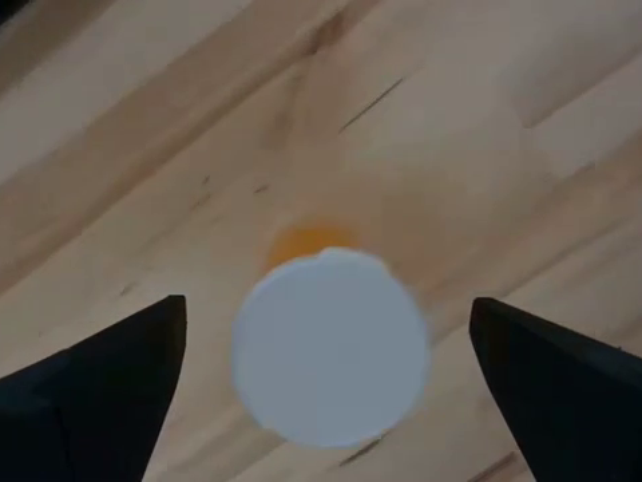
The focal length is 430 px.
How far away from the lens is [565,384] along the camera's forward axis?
78 millimetres

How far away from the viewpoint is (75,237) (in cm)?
15.1

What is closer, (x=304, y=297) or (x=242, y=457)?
(x=304, y=297)

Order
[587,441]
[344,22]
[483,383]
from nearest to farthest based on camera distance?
[587,441] → [344,22] → [483,383]

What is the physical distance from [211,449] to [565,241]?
15.7 cm

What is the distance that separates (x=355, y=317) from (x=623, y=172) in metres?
0.13

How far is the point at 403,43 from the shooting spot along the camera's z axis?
146 mm

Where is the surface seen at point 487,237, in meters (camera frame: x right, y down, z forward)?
(0.060, -0.001, 0.160)

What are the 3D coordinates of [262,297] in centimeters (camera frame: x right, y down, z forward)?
(-1.2, 1.2, 9.1)

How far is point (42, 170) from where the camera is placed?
0.15 metres

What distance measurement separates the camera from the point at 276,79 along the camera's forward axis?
0.477 feet

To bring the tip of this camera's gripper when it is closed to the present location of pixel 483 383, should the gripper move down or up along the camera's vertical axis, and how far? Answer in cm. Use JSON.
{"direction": "down", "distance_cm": 3.5}

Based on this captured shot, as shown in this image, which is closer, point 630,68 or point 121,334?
point 121,334

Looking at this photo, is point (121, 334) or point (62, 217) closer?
point (121, 334)

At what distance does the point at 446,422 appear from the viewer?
0.17 m

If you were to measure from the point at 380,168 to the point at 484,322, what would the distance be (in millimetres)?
69

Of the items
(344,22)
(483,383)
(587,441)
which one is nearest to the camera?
(587,441)

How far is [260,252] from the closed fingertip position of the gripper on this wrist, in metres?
0.06

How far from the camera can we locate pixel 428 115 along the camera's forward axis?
15.1 centimetres

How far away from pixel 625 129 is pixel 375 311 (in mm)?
126

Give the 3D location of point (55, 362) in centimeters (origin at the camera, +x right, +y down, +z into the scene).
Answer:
(-4.3, 1.9, 6.7)

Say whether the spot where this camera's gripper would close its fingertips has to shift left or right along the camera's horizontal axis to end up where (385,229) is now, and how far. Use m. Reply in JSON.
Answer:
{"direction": "right", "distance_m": 0.019}

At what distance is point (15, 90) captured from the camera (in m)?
0.14

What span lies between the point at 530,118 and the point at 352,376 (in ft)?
0.37

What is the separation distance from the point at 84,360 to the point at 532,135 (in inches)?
5.99

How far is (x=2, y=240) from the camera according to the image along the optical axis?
0.15 meters

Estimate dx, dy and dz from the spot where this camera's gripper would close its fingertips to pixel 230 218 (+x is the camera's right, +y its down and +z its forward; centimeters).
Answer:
(-3.7, -2.8, 4.4)
